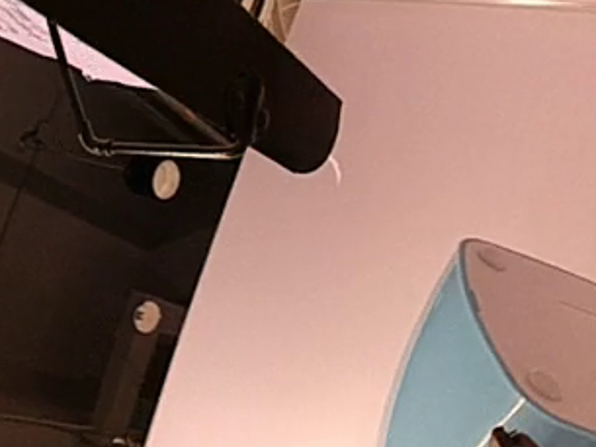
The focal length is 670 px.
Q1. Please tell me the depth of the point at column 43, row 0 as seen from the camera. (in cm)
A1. ~12.2 cm

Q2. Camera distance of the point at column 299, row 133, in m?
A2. ~0.211 m

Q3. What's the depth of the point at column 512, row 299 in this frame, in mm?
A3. ~174 mm

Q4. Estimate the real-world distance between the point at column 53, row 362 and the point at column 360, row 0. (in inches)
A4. ~107.6 in

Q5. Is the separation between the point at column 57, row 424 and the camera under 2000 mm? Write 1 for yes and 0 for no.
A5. 0

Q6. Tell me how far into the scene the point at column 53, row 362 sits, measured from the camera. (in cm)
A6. ~316.9 cm

